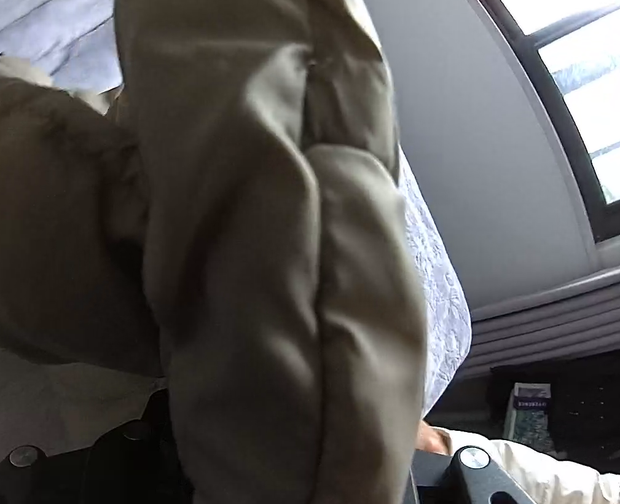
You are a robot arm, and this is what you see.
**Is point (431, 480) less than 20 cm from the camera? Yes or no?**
Yes

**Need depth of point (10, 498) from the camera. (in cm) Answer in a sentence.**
Point (10, 498) sits about 4.5 cm away.

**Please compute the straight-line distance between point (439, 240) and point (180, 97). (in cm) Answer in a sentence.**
It's about 76.7 cm.

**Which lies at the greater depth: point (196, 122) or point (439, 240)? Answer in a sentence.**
It would be point (439, 240).

